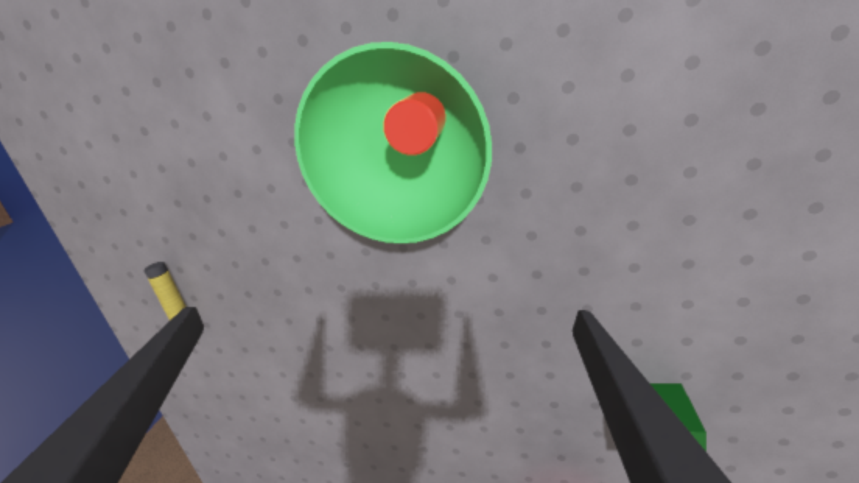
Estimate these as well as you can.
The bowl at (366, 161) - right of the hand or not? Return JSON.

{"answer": false}

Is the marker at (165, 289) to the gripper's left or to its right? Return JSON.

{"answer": "left"}

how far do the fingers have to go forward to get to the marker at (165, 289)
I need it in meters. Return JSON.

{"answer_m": 0.184}

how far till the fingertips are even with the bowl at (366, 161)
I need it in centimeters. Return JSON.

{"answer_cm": 17.4}

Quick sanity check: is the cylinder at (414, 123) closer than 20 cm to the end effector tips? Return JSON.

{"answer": true}

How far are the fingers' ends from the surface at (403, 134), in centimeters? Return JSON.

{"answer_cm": 13.4}

